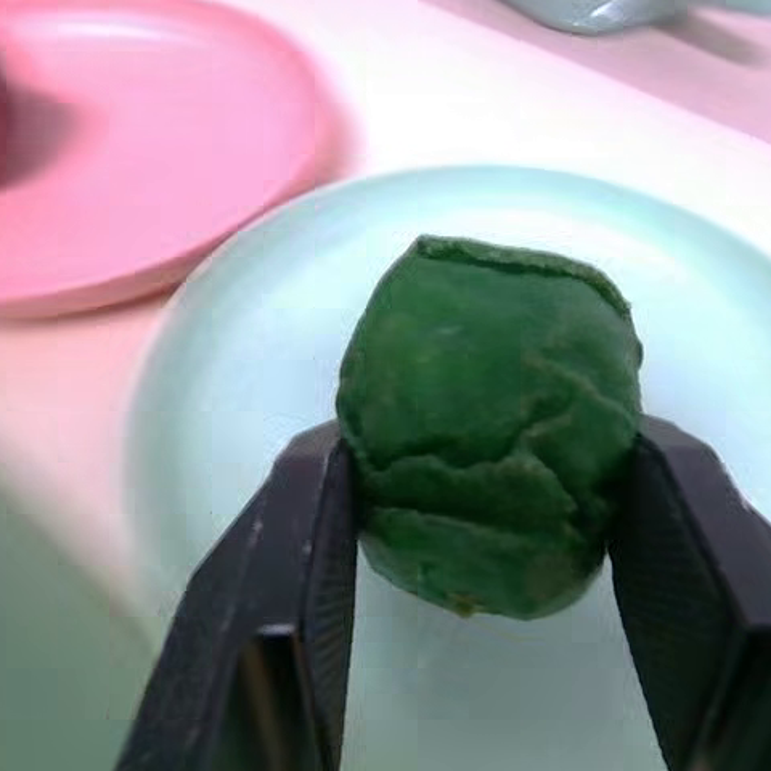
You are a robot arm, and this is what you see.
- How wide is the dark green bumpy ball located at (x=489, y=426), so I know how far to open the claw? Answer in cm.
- about 4 cm
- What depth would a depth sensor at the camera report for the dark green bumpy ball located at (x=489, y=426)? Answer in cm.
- about 7 cm
